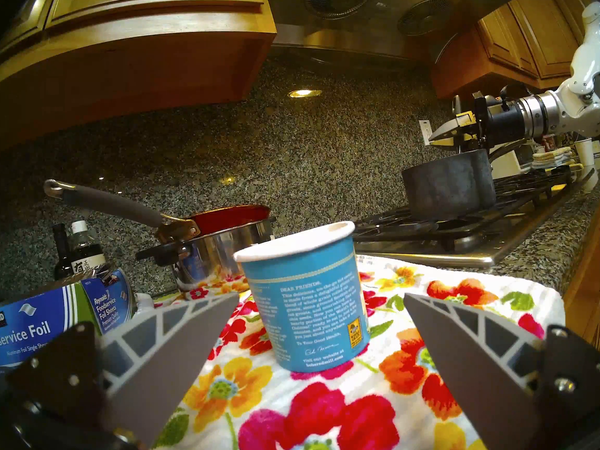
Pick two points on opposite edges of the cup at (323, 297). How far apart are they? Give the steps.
True span ~ 6.7 cm
Edge pixels: (260, 315), (360, 287)
Span in pixels = sqrt((360 - 260)**2 + (315 - 287)**2) = 104 px
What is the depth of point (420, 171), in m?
0.405
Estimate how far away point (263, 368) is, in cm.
17.0
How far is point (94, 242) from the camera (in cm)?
45.6
